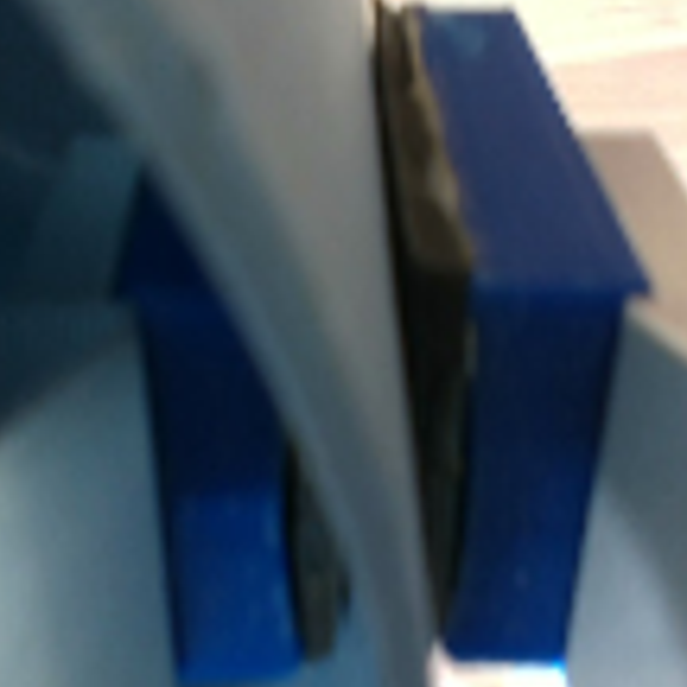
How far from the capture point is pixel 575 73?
0.32 meters

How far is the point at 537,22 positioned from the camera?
0.31 m

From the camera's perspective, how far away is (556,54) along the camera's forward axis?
31.7 centimetres

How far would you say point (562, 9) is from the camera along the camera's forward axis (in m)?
0.31

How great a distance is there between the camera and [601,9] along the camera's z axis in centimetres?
30.8

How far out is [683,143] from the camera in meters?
0.34

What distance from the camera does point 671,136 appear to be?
33.4 centimetres

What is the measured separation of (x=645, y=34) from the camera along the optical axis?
313 millimetres

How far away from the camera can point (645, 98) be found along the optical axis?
326 millimetres
